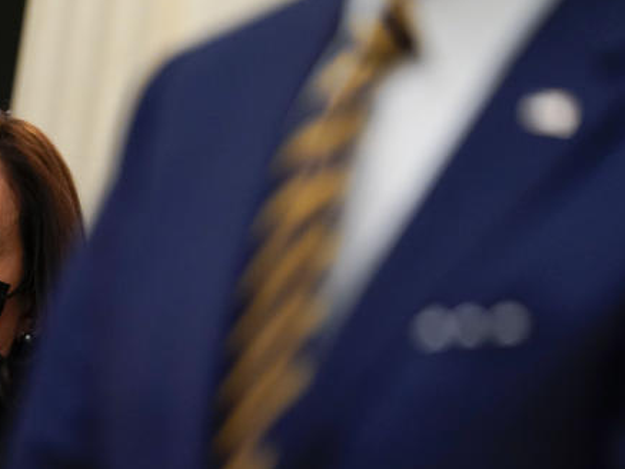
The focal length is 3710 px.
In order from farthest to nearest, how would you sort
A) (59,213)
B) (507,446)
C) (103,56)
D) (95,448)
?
(103,56)
(59,213)
(95,448)
(507,446)

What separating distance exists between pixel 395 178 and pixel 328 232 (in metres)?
0.05

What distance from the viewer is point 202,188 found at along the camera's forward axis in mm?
2058

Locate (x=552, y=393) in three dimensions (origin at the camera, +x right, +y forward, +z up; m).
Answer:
(0.11, 1.75, -0.08)

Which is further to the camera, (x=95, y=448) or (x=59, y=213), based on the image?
(x=59, y=213)

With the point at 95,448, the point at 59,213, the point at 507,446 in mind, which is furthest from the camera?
the point at 59,213

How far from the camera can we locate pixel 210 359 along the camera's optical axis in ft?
6.23

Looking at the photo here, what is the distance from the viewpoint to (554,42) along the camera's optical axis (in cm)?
193

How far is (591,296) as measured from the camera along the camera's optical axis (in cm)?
176

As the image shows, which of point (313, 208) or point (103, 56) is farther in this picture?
point (103, 56)

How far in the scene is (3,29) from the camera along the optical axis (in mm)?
6238

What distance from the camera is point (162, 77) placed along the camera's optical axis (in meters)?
2.32

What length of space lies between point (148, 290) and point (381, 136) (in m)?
0.16

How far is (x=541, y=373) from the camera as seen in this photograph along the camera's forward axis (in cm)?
175

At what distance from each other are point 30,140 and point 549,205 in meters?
4.67

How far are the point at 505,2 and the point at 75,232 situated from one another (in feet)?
14.5

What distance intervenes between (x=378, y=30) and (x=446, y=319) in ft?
0.85

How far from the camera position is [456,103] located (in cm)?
195

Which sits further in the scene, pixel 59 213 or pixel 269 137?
pixel 59 213

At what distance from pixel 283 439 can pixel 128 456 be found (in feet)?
0.54

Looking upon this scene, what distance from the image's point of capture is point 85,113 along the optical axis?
9.90 metres

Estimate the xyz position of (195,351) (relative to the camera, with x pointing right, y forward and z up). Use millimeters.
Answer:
(-60, 1910, -60)

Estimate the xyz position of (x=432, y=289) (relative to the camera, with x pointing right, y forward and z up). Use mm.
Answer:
(58, 1807, -27)
